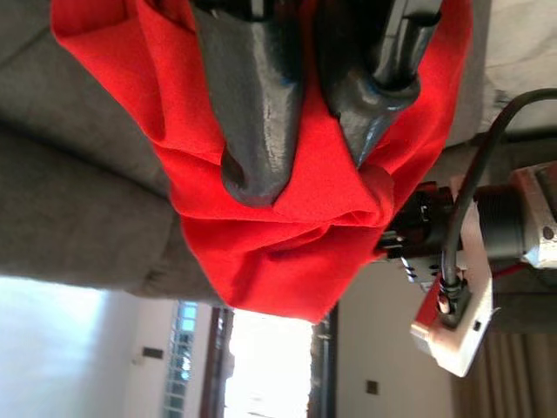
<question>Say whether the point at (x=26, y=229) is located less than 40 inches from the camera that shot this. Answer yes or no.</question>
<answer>Yes</answer>
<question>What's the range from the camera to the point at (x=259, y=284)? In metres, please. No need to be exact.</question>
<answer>0.14 metres</answer>
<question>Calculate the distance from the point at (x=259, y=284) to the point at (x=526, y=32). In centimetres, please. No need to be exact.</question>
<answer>109 centimetres</answer>
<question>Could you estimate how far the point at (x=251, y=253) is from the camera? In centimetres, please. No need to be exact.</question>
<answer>14 centimetres</answer>
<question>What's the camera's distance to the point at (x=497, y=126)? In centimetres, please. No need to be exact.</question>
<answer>16 centimetres</answer>
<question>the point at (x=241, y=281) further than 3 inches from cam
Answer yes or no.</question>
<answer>Yes</answer>
